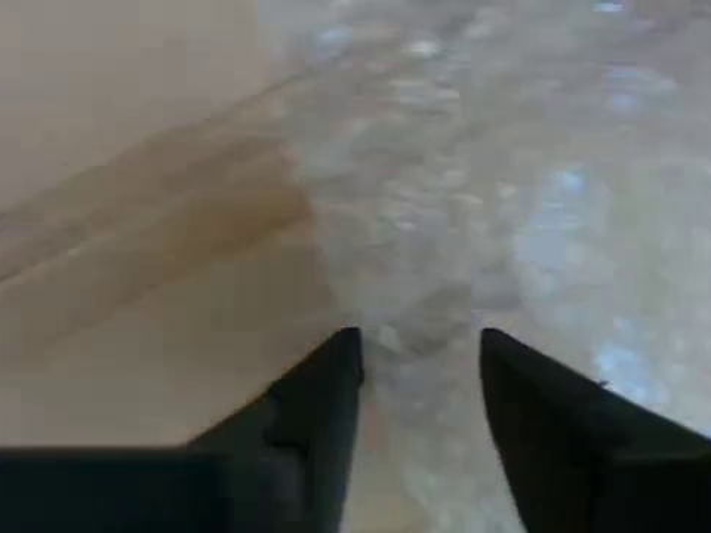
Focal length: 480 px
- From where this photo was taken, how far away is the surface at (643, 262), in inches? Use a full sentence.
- In camera coordinates, the surface at (643, 262) has a depth of 4.8in.
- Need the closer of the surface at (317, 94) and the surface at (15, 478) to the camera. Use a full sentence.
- Of the two, the surface at (317, 94) and the surface at (15, 478), the one nearest the camera is the surface at (15, 478).
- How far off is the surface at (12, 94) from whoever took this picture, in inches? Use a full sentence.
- From the viewpoint of this photo, the surface at (12, 94) is 3.6in away.
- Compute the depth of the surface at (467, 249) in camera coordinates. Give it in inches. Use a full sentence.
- From the look of it, the surface at (467, 249) is 4.4in from the camera.
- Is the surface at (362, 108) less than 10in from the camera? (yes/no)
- Yes
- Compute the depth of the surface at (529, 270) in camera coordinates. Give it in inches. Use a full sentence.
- Measured from the camera, the surface at (529, 270) is 4.6in away.
